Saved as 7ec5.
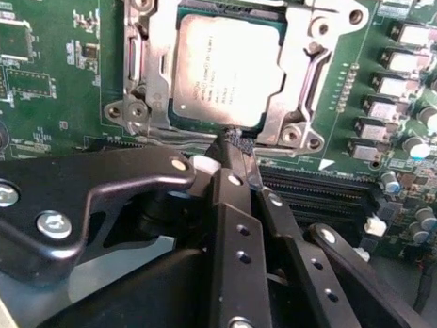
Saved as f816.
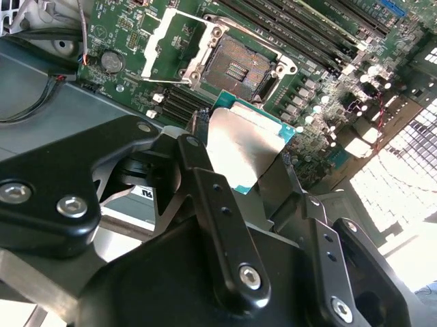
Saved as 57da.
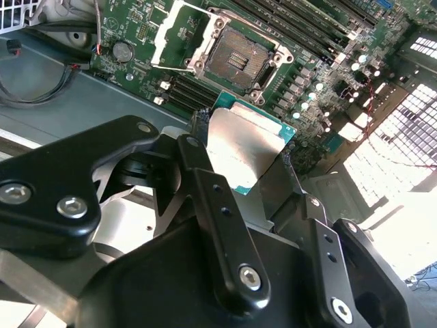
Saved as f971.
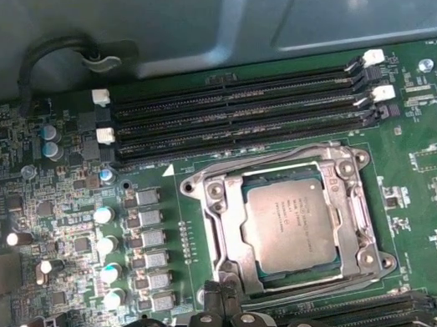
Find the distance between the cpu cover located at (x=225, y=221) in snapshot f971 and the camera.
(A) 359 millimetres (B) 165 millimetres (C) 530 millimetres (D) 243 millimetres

B

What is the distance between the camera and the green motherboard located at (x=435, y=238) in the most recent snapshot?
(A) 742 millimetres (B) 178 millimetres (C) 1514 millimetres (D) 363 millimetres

B

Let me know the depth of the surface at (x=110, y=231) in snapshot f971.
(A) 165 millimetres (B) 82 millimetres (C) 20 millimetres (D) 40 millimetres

A

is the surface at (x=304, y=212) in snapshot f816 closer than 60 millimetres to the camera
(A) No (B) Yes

A

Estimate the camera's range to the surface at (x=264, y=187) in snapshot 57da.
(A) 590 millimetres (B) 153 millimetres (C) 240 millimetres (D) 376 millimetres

B

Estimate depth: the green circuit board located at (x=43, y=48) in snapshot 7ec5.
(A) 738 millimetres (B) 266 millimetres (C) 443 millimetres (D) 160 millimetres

D

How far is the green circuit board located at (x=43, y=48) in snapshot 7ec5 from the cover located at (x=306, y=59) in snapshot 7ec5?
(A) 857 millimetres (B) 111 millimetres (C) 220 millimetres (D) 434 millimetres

B

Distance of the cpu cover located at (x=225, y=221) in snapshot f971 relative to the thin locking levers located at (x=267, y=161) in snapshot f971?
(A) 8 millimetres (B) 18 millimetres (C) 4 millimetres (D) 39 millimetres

D

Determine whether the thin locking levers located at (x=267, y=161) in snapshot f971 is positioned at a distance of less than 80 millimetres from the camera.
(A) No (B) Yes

A

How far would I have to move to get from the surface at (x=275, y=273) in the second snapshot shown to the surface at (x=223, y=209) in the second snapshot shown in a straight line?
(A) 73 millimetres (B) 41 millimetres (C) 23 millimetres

C

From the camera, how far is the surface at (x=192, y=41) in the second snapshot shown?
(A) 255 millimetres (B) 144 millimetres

A

